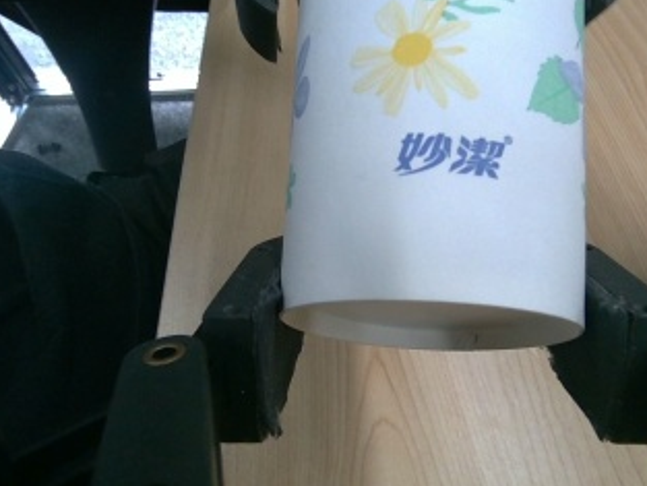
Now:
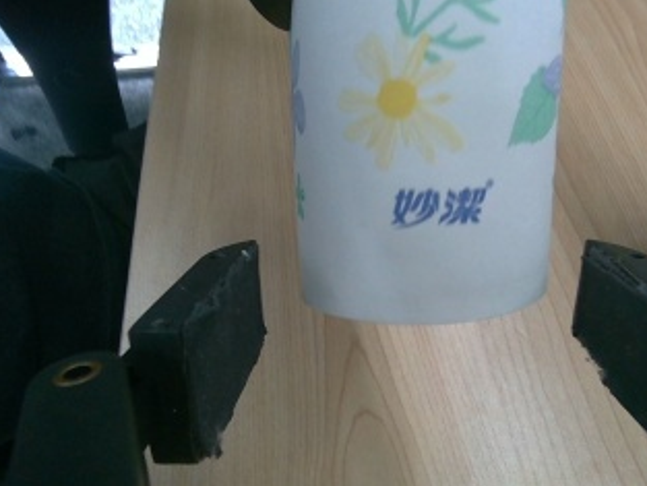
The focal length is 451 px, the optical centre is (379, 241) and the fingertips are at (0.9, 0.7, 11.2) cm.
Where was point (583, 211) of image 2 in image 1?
[593, 242]
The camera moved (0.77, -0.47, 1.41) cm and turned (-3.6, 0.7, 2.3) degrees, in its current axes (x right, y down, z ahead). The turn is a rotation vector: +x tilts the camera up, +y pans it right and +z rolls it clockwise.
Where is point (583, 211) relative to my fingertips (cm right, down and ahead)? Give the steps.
Match in image 1: (593, 242)
Lens distortion: small
Corrected for the turn = (593, 242) rotated by (3.6, -0.7, -2.3) degrees = (586, 205)
Shift in y = 205 - 211 = -6 px, too small to triangulate
Estimated depth ≈ 23.7 cm
Right of the camera = (x - centre x) * depth / focal length = (583 - 379) * 23.7 / 451 = 10.7 cm
Down from the camera = (y - centre y) * depth / focal length = (211 - 241) * 23.7 / 451 = -1.6 cm
Offset = (right, down, depth) - fingertips = (10.7, -1.6, 23.7) - (0.9, 0.7, 11.2) = (9.8, -2.3, 12.5) cm
Between the fingers? no
